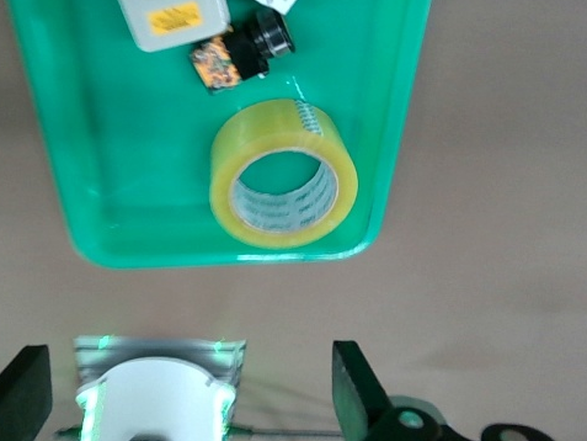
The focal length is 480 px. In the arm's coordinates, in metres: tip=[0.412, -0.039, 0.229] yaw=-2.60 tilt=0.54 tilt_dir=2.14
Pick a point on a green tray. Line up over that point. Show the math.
Green tray: pixel (131, 122)
Spot straight below the gripper: (201, 89)
Gap right in the image ≈ -0.056 m
Gap up in the image ≈ -0.040 m
Image right, in the arm's axes = (cos(yaw), sin(yaw)) = (cos(-2.60), sin(-2.60)) = (-0.857, -0.516)
Image up, in the arm's axes = (-sin(yaw), cos(yaw)) = (0.516, -0.857)
Move = gap right × image right + gap up × image up = -0.056 × (-0.857, -0.516) + (-0.040) × (0.516, -0.857) = (0.027, 0.063) m
Target = tip + move = (0.412, -0.039) + (0.027, 0.063) = (0.439, 0.024) m
Length of the move = √(0.027² + 0.063²) = 0.069 m
Already lined up (within 0.02 m)? 0.069 ≥ 0.02, so no
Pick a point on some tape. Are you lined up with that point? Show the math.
Tape: pixel (295, 218)
Spot straight below the gripper: (201, 89)
Gap right in the image ≈ 0.072 m
Gap up in the image ≈ -0.115 m
Image right, in the arm's axes = (cos(yaw), sin(yaw)) = (cos(-2.60), sin(-2.60)) = (-0.857, -0.516)
Image up, in the arm's axes = (-sin(yaw), cos(yaw)) = (0.516, -0.857)
Move = gap right × image right + gap up × image up = 0.072 × (-0.857, -0.516) + (-0.115) × (0.516, -0.857) = (-0.121, 0.061) m
Target = tip + move = (0.412, -0.039) + (-0.121, 0.061) = (0.291, 0.022) m
Length of the move = √((-0.121)² + 0.061²) = 0.136 m
Lined up (within 0.02 m)? 0.136 ≥ 0.02, so no
